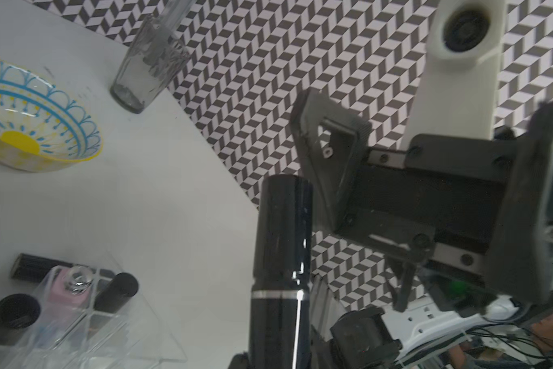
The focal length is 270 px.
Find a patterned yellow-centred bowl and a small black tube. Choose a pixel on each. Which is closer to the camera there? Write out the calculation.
Patterned yellow-centred bowl: at (24, 121), depth ~ 29.8 cm
Small black tube: at (279, 333), depth ~ 8.5 cm
Comparison: 8.5 < 29.8
Answer: small black tube
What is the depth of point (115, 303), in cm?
20.5
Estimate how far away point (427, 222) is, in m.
0.145
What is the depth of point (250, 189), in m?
0.727
